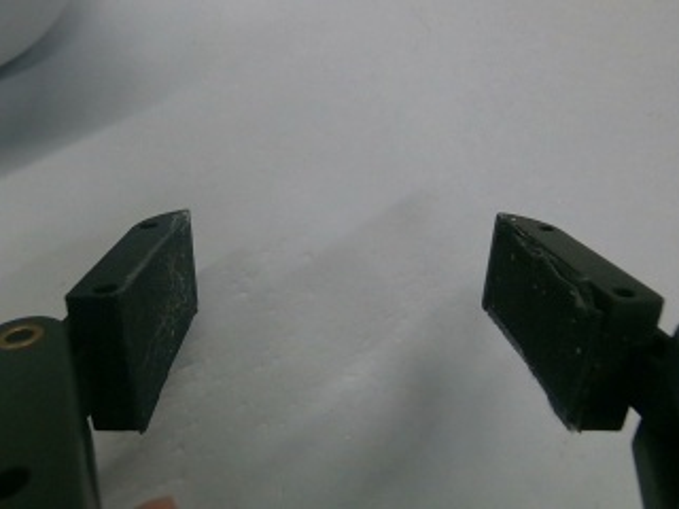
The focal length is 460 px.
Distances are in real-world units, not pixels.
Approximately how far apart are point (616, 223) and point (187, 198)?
0.421ft

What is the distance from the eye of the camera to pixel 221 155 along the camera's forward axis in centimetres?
12.9

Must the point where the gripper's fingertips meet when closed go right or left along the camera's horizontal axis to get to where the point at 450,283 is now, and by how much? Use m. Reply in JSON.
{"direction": "right", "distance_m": 0.032}

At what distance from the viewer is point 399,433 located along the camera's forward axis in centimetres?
11.3

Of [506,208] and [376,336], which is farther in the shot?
[506,208]

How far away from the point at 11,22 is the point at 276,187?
73 mm

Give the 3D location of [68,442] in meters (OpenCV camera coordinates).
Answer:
(-0.031, 0.022, 0.051)

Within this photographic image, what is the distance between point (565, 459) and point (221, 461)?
0.085m

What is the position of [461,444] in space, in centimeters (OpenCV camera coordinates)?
(3.0, 4.7, 11.5)

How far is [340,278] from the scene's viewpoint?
0.124 meters

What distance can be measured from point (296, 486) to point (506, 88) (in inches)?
5.37

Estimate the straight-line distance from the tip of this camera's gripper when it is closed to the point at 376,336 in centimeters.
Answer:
3.1

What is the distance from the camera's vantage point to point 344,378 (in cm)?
11.5

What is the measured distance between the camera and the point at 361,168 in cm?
13.6

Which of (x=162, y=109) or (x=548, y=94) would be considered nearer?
(x=162, y=109)

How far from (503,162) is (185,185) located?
3.78 inches

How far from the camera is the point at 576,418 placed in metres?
0.078

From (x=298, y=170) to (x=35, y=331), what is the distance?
0.081 m

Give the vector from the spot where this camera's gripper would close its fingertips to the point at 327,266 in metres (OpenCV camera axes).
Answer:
(-0.001, 0.008, 0.016)

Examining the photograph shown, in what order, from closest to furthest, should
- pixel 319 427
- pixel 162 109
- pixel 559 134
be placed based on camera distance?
1. pixel 319 427
2. pixel 162 109
3. pixel 559 134

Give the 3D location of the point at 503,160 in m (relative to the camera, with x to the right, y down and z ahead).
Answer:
(0.051, -0.029, 0.146)

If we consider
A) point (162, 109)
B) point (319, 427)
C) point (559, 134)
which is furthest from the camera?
point (559, 134)

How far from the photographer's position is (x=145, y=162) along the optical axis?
12.4 cm

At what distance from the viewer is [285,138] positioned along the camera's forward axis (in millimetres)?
134

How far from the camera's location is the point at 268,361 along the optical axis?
113 millimetres

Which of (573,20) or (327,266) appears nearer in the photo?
(327,266)

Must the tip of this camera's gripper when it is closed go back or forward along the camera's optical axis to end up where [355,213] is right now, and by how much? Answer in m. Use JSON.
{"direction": "forward", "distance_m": 0.023}
